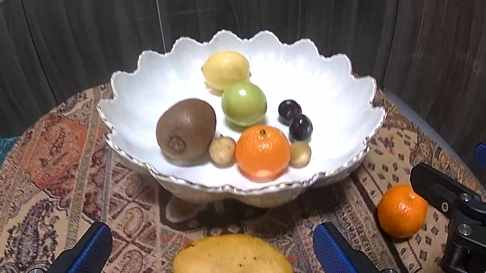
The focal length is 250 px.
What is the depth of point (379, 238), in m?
0.159
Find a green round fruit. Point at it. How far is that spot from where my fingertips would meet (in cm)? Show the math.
Where the fingertips would meet: pixel (212, 218), depth ≈ 13.1 cm
Green round fruit: pixel (243, 100), depth ≈ 23.8 cm
Ahead = object depth − fingertip depth = 23.8 − 13.1 = 10.7 cm
Right of the fingertips ≈ 3.0 cm
Down from the fingertips ≈ -8.9 cm
Straight-line distance = √(ahead² + right² + down²) = √(10.7² + 3.0² + (-8.9)²) = 14.2 cm
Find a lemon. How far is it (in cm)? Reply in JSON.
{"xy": [225, 67], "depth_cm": 28.4}
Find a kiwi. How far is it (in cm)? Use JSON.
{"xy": [185, 129], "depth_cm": 20.3}
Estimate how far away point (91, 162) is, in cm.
24.9
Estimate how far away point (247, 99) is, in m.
0.237
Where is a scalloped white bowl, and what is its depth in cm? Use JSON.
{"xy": [335, 100], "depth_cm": 25.3}
